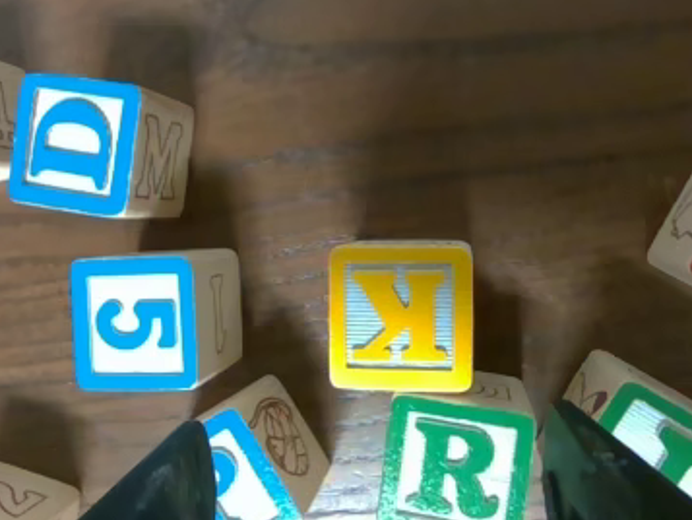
Estimate the camera's range to the spot at [221, 509]. Round it. Write numbers in words.
Fourteen centimetres
what depth is the spot at [565, 389] at
Round it. Write numbers in words.
Sixteen centimetres
Estimate depth: the spot at [245, 84]. Round it. Write numbers in words.
Seventeen centimetres
Where along the depth axis is the spot at [297, 154], counting from the camera? Round it. Write numbers in words.
Sixteen centimetres
